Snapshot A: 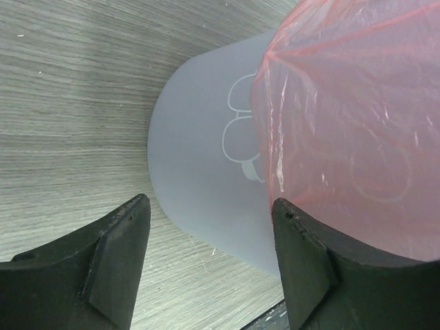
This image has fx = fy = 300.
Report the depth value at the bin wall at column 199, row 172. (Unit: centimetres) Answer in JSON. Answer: {"estimate_cm": 20.7}
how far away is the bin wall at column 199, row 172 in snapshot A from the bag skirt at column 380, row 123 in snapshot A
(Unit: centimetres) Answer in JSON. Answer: {"estimate_cm": 11.3}
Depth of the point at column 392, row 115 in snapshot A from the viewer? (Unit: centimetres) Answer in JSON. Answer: {"estimate_cm": 14.6}
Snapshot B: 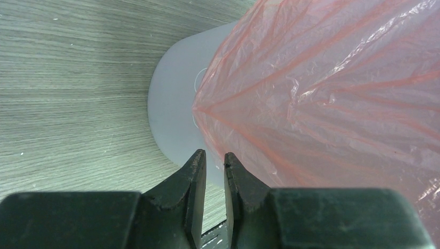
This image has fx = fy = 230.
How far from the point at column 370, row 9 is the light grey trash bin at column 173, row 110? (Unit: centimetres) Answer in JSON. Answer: {"estimate_cm": 17.1}
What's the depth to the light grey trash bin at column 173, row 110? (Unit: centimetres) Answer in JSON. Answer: {"estimate_cm": 22.8}
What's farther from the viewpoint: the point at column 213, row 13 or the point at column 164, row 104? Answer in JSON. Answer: {"estimate": "point at column 213, row 13"}
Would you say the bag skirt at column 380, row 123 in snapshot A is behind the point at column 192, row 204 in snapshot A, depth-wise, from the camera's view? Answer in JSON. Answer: {"estimate": false}
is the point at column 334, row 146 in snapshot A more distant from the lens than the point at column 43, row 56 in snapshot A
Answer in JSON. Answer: {"estimate": false}
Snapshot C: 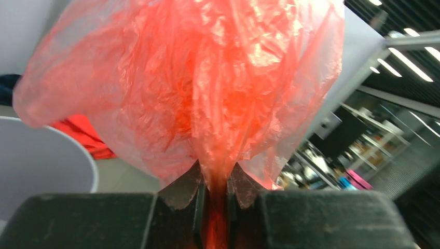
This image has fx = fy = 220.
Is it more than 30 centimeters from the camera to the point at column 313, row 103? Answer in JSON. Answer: {"estimate": false}
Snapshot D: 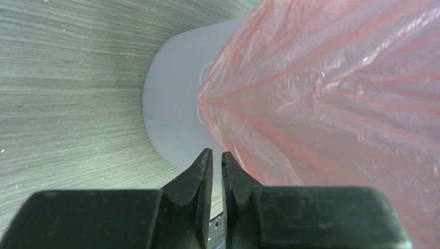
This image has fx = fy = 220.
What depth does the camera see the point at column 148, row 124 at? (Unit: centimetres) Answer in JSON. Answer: {"estimate_cm": 25.2}
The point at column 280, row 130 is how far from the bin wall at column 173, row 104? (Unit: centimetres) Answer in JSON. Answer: {"estimate_cm": 11.8}
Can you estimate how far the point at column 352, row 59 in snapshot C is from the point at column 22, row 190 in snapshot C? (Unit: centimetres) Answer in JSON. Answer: {"estimate_cm": 101.1}
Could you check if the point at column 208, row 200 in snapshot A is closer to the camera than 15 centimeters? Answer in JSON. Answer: {"estimate": false}
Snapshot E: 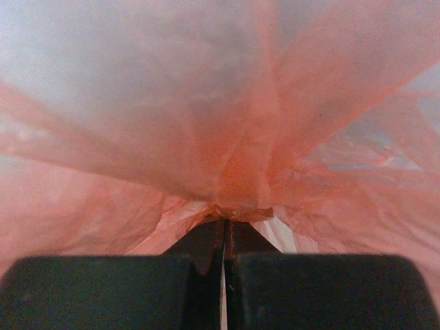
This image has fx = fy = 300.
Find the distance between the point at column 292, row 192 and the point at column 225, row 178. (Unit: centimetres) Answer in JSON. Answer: {"estimate_cm": 3.5}
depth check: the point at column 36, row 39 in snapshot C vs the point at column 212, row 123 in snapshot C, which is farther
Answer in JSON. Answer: {"estimate": "point at column 36, row 39 in snapshot C"}
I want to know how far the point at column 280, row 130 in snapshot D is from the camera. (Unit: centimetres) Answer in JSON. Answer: {"estimate_cm": 13.5}
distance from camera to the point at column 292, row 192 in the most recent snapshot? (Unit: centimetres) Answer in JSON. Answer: {"estimate_cm": 14.9}
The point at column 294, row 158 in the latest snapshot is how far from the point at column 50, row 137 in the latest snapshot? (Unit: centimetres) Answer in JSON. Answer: {"estimate_cm": 12.0}
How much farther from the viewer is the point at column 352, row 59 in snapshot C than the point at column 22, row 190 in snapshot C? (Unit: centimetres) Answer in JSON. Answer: {"estimate_cm": 29.0}
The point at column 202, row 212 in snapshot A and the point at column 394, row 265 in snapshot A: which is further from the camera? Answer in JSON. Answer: {"estimate": "point at column 202, row 212 in snapshot A"}
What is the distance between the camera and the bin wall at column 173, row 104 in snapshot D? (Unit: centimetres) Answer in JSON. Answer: {"estimate_cm": 21.7}
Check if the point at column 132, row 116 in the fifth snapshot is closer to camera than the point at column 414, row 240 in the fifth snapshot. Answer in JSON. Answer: {"estimate": true}
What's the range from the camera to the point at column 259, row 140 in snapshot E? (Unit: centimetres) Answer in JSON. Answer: {"estimate_cm": 14.3}
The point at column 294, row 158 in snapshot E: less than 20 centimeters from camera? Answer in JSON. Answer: {"estimate": true}
